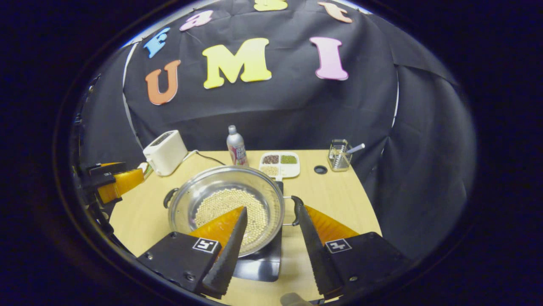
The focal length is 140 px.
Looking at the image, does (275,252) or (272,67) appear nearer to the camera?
(275,252)

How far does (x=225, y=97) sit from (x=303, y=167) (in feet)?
1.736

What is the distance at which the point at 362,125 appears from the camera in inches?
26.45

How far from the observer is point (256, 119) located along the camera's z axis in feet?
2.247

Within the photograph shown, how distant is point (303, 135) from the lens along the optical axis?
73.2cm

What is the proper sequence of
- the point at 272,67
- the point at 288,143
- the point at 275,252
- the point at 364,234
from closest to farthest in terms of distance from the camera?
the point at 364,234
the point at 275,252
the point at 272,67
the point at 288,143

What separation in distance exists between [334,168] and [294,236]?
31.0 centimetres

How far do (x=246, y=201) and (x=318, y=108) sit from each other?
0.603 m

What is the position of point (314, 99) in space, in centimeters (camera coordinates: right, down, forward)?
(20.9, -32.6, 61.3)

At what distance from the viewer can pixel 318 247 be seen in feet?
0.226

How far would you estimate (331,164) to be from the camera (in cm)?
48.0

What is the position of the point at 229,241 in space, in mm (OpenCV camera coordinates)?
(-31, 70, 77)

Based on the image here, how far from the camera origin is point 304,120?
2.242 feet

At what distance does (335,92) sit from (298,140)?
0.372 m

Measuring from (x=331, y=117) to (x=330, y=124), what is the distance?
47 millimetres

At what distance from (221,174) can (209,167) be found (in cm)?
24.8

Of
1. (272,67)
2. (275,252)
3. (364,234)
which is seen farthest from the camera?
(272,67)

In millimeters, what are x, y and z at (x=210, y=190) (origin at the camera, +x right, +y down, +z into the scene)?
(-171, 107, 338)

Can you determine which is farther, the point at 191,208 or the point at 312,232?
the point at 191,208

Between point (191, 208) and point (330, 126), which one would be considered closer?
point (191, 208)

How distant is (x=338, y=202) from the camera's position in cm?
35.7

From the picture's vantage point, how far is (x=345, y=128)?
0.695 metres

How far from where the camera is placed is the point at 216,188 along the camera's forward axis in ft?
1.129
